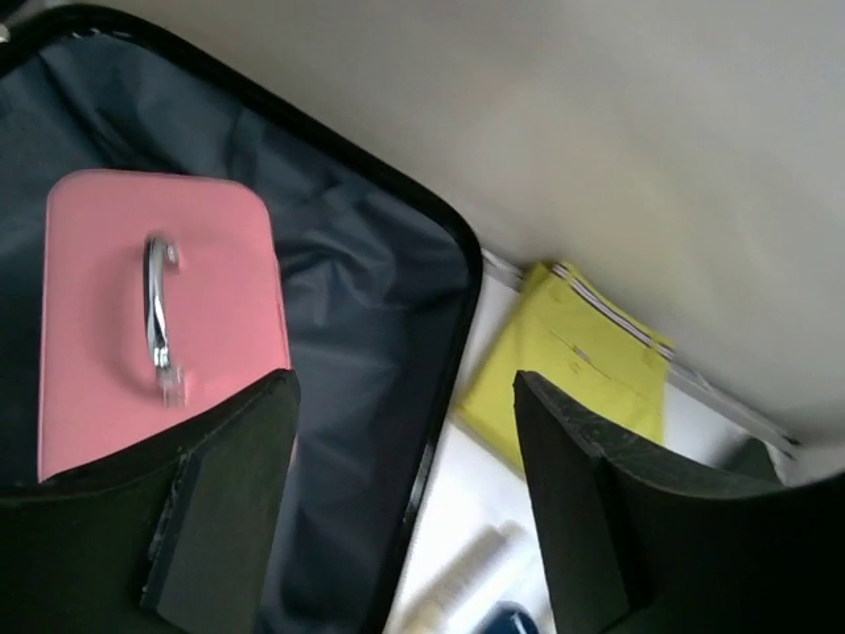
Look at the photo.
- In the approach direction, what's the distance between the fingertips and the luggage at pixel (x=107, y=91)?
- 34.6 cm
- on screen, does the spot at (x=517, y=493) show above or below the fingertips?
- below
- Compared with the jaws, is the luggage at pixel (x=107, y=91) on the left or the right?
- left
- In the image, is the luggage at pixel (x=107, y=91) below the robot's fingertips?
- no
